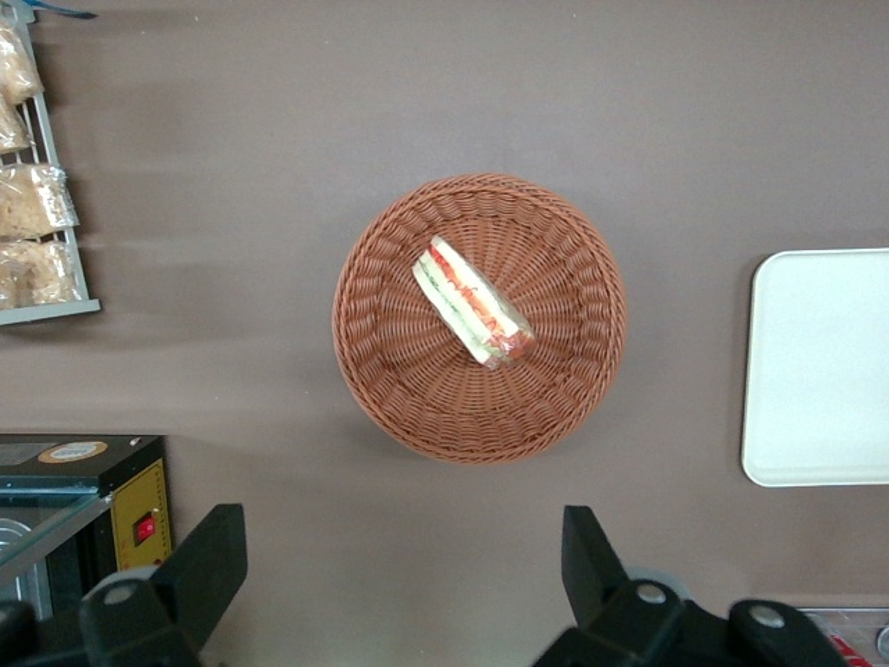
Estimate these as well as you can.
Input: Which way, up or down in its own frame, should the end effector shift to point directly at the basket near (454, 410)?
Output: Down
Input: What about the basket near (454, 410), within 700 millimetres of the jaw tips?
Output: Yes
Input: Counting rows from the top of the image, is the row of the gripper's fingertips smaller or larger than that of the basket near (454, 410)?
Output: Larger
